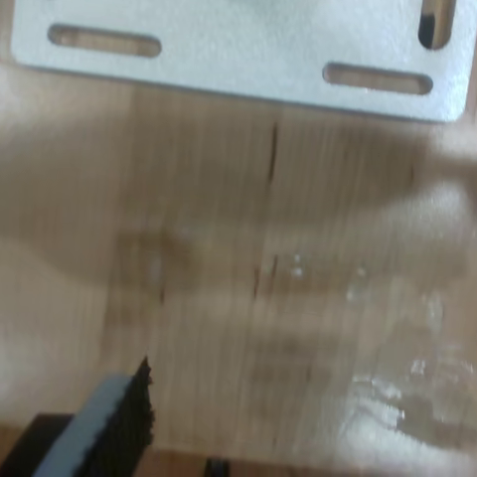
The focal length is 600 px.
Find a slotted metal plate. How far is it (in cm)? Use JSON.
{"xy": [257, 50], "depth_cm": 16.1}
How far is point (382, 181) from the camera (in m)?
0.174
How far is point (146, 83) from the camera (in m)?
0.164
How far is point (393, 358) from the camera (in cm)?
18.2
